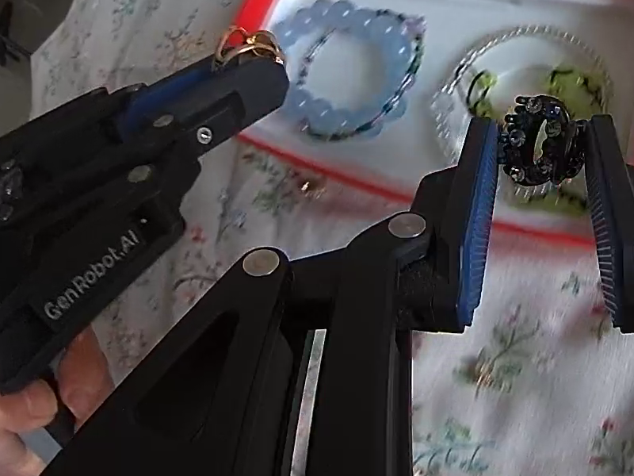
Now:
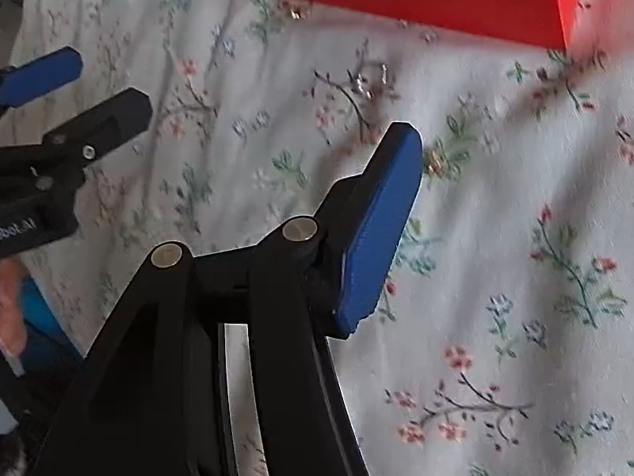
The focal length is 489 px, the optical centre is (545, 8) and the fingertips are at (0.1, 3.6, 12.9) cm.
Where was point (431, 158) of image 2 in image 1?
[477, 369]
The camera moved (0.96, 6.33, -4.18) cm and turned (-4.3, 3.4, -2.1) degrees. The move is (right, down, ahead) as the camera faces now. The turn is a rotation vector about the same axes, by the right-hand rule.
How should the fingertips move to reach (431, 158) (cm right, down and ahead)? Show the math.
Same point in image 1: (477, 369)
Lens distortion: too large to triangulate
Depth by eye ≈ 20.1 cm
Right of the camera ≈ -4.9 cm
Down from the camera ≈ 6.5 cm
Offset = (right, down, depth) − fingertips = (-4.9, 6.5, 20.1) − (0.1, 3.6, 12.9) = (-5.0, 2.9, 7.2) cm
Would the fingertips close on that exact spot? no
